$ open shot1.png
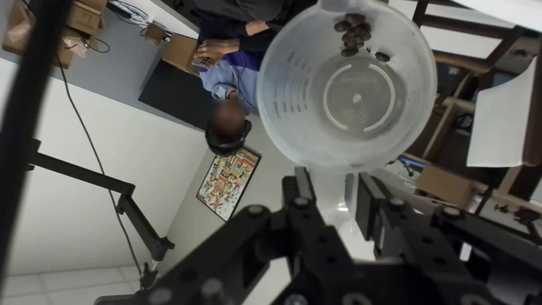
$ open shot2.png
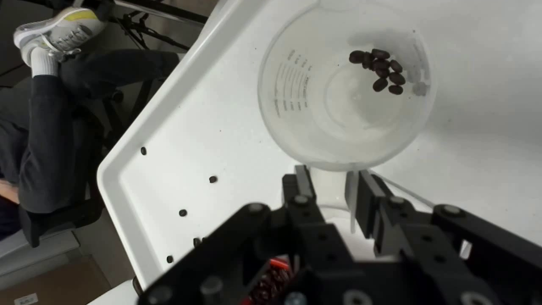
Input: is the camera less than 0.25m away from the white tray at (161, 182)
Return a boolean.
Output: False
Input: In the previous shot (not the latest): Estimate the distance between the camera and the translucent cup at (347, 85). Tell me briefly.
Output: Estimated at 0.18m.
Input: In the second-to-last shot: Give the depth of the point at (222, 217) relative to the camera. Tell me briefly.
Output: Roughly 2.83m from the viewpoint.
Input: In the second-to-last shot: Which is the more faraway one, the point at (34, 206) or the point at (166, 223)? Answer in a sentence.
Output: I think the point at (166, 223).
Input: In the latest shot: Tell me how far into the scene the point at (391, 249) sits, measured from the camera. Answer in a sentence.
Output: It's roughly 0.11m from the lens.
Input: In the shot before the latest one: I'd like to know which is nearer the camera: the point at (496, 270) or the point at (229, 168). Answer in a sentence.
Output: The point at (496, 270) is nearer the lens.
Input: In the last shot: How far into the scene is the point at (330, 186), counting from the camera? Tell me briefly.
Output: Depth: 0.17m.
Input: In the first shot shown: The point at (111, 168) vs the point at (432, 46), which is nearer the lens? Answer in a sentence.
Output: That's the point at (432, 46).
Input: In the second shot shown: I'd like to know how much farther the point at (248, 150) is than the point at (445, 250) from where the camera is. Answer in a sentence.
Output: The point at (248, 150) is farther by 0.23m.
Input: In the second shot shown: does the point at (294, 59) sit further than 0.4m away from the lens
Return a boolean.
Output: False
